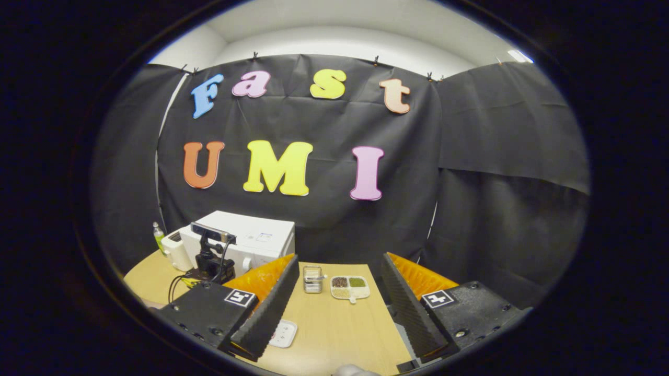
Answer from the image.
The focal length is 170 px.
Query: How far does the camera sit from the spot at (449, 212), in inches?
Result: around 30.3 in
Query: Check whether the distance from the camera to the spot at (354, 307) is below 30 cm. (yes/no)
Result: no
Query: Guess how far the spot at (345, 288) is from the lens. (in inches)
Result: around 22.7 in
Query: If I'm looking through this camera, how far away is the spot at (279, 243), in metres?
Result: around 0.516 m
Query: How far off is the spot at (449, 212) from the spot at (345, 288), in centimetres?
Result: around 69.1 cm
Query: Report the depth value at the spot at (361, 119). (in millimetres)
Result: around 800 mm
